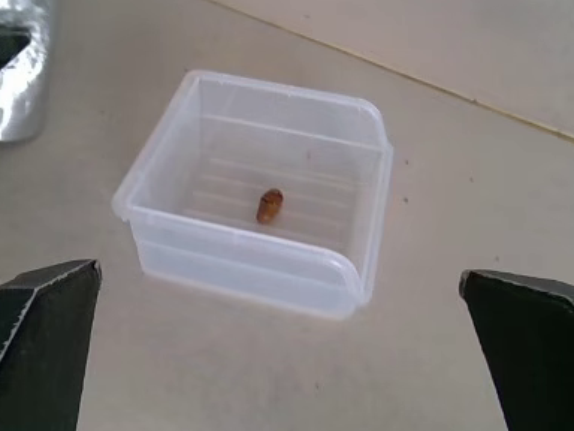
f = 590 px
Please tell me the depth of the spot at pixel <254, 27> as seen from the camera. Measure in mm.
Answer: 410
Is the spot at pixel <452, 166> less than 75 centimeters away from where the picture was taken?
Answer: yes
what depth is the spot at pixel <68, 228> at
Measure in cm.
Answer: 27.2
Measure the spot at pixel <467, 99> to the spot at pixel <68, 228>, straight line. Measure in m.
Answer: 0.249
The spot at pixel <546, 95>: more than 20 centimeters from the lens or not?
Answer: yes
